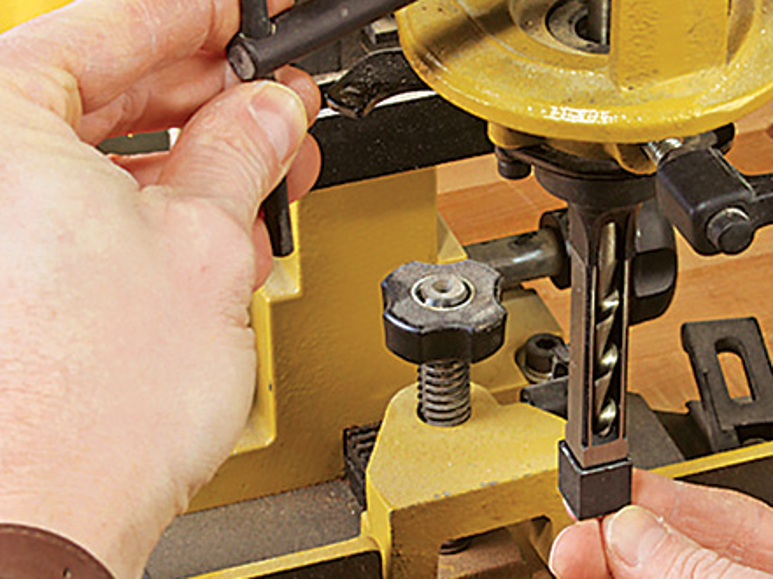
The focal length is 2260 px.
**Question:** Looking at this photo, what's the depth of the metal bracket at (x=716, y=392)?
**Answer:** 86.7 cm

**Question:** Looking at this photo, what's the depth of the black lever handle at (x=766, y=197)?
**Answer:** 58.5 cm

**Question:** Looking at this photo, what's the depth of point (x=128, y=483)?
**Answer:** 56.6 cm

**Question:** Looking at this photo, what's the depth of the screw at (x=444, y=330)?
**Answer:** 74.1 cm

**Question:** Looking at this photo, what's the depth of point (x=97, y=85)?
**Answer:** 63.2 cm

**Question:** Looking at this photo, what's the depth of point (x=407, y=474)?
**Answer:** 76.3 cm

